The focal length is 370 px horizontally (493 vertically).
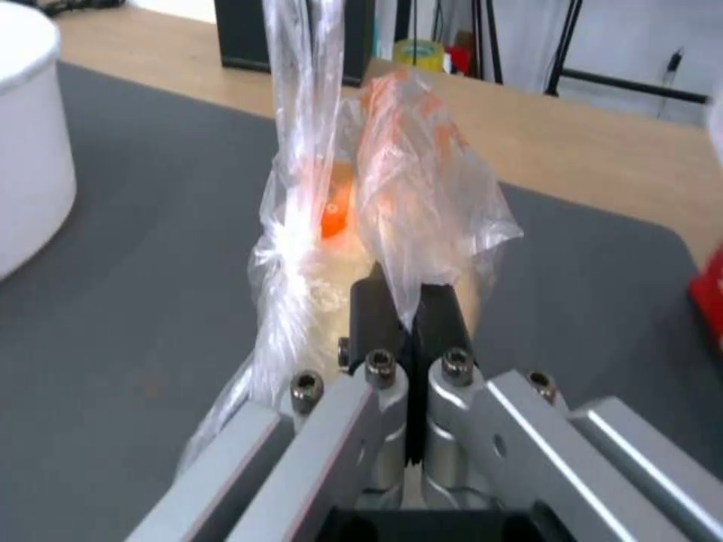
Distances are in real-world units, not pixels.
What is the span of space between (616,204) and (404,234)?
1.126 feet

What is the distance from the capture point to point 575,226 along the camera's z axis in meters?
0.334

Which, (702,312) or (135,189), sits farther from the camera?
(135,189)

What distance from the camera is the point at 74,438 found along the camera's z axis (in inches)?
7.26

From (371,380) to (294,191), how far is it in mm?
72

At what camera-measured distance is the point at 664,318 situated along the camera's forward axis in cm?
26.6

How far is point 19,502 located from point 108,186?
0.214 m

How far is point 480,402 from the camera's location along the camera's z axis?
8.3 centimetres

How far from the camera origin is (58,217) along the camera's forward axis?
0.273 meters

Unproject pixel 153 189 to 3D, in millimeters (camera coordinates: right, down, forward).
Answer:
(-180, -54, 321)

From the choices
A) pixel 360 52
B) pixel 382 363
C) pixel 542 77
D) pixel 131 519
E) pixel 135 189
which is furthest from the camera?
pixel 542 77

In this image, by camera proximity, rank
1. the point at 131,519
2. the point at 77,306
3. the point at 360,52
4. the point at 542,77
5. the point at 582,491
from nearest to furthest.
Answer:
the point at 582,491 < the point at 131,519 < the point at 77,306 < the point at 360,52 < the point at 542,77

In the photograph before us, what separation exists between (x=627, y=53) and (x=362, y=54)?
2580 mm

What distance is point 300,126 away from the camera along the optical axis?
0.145 meters

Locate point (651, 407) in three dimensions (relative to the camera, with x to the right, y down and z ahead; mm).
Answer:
(173, 61, 218)

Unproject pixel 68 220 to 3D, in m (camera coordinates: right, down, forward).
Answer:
(-0.227, -0.030, 0.287)

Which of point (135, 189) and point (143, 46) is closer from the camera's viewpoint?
point (135, 189)

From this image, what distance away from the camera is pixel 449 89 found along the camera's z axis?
0.536 m

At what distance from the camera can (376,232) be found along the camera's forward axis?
123 mm

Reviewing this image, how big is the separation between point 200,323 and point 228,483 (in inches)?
7.36

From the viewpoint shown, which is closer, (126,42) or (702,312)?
(702,312)

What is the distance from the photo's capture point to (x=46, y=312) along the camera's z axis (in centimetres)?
23.2

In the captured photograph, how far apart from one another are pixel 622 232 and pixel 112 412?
0.401m
